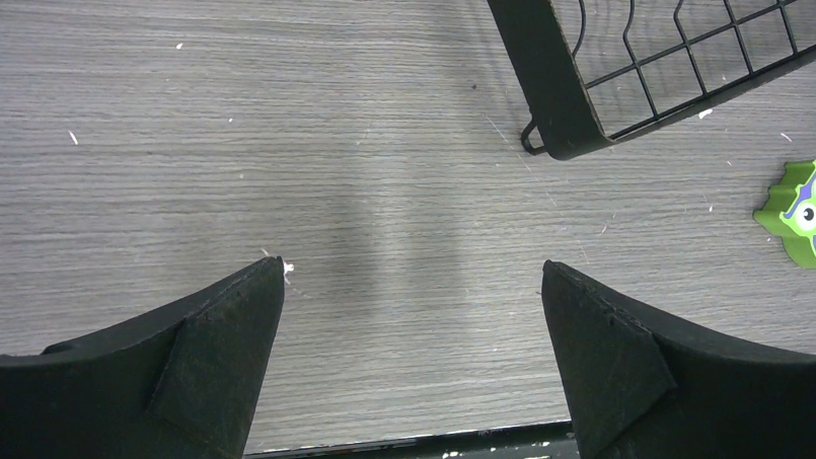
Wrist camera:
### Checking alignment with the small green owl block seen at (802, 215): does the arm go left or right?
right

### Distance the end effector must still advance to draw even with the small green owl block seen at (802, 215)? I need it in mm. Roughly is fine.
96 mm

